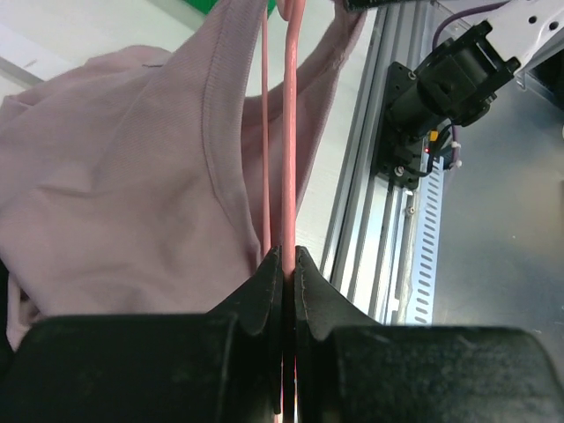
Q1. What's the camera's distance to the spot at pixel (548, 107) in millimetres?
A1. The camera's distance to the spot at pixel (548, 107) comes out to 677 millimeters.

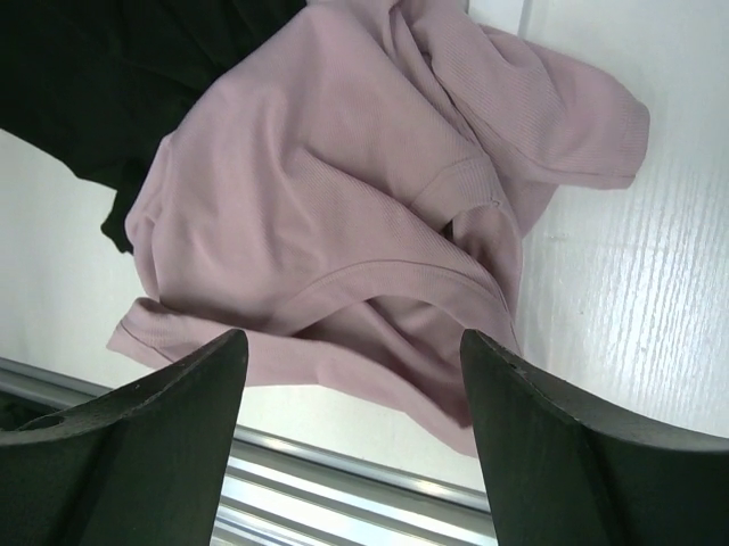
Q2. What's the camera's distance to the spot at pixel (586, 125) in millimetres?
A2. The camera's distance to the spot at pixel (586, 125) comes out to 223 millimeters.

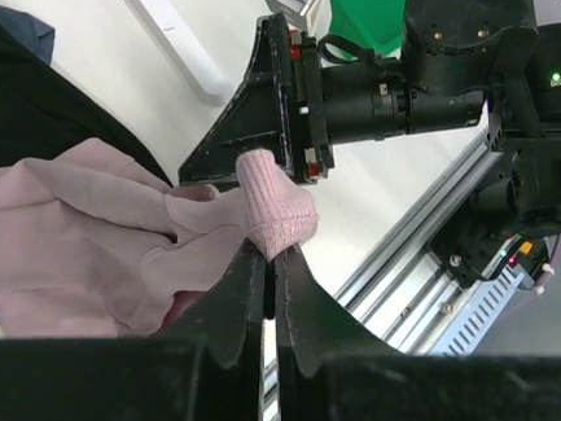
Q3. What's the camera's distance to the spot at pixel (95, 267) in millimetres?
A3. The camera's distance to the spot at pixel (95, 267) comes out to 414 millimeters.

